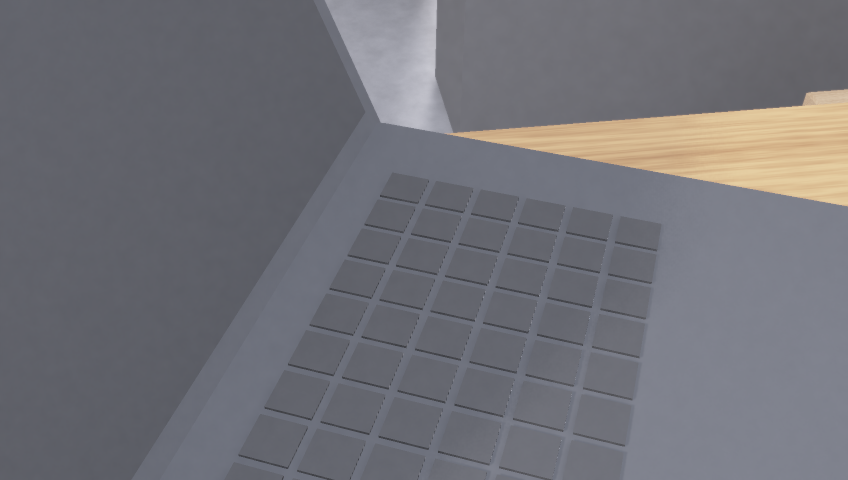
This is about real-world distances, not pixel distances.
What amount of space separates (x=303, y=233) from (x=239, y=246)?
0.04 m

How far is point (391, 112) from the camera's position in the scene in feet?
6.80

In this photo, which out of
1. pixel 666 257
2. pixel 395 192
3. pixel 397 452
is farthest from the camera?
pixel 395 192

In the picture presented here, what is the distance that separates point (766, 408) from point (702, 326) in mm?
38

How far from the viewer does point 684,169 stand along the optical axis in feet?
1.37

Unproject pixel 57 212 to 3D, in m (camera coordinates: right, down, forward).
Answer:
(-0.099, -0.007, 0.252)

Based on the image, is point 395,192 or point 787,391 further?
point 395,192

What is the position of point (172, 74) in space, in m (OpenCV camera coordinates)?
(-0.081, -0.053, 0.300)

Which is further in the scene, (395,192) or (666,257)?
(395,192)

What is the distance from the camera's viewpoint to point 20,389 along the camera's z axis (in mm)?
235

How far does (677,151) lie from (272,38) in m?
0.19

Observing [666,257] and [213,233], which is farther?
[666,257]

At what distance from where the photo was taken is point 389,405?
0.976 feet

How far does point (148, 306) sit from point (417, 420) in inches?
3.50

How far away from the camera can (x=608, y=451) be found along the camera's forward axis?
11.18 inches

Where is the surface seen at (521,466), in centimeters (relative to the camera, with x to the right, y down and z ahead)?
(2.9, 6.8, 27.9)

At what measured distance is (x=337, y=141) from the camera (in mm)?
386

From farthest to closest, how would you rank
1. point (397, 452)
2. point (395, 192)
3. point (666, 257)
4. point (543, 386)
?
point (395, 192) → point (666, 257) → point (543, 386) → point (397, 452)

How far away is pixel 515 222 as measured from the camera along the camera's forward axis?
1.207 ft

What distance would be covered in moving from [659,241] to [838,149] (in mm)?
129

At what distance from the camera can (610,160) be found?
421mm

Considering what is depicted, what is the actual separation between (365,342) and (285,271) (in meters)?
0.05

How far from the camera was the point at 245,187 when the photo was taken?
0.33 m
